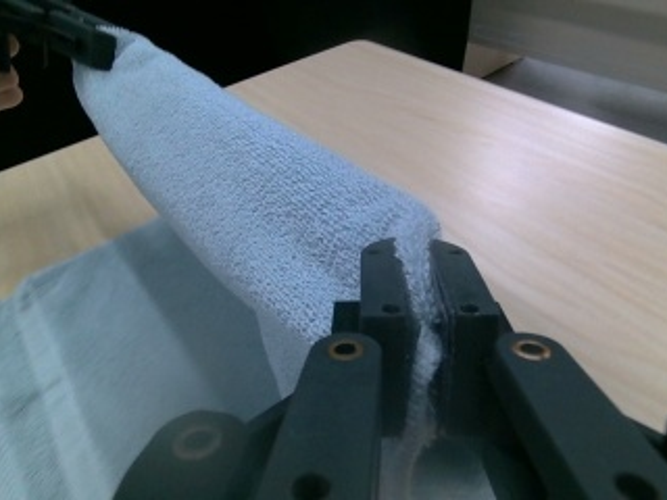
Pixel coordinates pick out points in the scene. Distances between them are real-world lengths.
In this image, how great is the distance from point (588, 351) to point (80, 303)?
35.3 centimetres

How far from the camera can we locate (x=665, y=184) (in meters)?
0.35

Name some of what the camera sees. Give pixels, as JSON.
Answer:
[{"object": "cloth", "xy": [244, 198]}]

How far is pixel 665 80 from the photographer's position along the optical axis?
3.984 ft

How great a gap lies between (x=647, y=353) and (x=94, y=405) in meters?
0.33

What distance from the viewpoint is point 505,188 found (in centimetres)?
37.7

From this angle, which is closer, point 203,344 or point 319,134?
point 203,344

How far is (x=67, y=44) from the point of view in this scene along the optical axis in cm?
28.8

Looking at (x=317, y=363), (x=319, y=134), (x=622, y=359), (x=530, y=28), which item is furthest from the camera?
(x=530, y=28)

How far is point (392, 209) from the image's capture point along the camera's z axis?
0.404ft

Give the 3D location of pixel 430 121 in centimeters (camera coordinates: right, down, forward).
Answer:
(10.4, -13.7, 47.7)

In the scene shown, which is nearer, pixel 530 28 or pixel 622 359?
pixel 622 359

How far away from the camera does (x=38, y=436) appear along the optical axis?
273 mm

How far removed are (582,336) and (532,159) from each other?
19.6 centimetres

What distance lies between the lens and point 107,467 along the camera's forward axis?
25.3cm

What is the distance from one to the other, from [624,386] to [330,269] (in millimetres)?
213

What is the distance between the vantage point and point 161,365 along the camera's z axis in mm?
298

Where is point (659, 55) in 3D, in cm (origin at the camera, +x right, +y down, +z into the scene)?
(91.6, -54.9, 119.2)
